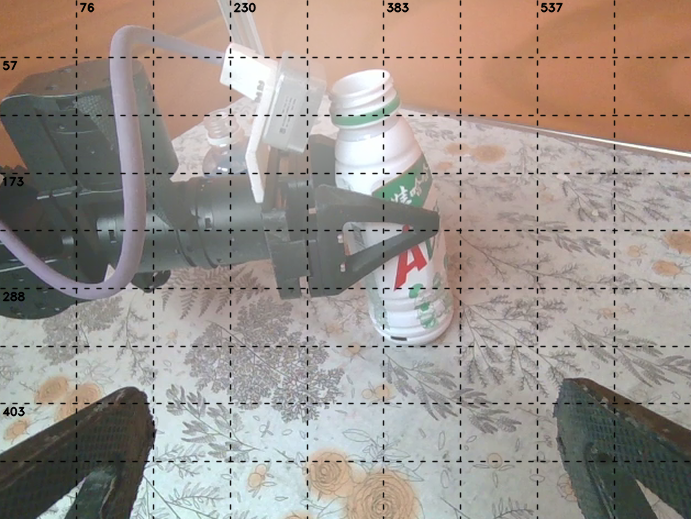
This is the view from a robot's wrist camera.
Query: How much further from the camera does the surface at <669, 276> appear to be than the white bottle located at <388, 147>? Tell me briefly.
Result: Approximately 10.4 cm.
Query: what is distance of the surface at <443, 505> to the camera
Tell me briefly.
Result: Around 25.8 cm.
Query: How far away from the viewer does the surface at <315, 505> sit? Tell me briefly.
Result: 27.3 cm.
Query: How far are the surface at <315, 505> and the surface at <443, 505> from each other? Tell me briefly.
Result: Close to 8.1 cm.
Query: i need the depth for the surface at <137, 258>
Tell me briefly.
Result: It's about 17.9 cm away.
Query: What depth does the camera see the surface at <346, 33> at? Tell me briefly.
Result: It's roughly 68.4 cm from the lens.
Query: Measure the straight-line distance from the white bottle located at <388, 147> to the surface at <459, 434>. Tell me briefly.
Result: Looks like 19.3 cm.
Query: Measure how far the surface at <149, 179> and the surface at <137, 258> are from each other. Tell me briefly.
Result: Somewhere around 5.9 cm.
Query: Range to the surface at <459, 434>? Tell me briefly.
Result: Maybe 28.6 cm.
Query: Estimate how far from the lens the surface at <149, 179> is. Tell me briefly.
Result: 22.0 cm.
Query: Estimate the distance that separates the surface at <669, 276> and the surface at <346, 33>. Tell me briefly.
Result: Looks like 57.2 cm.
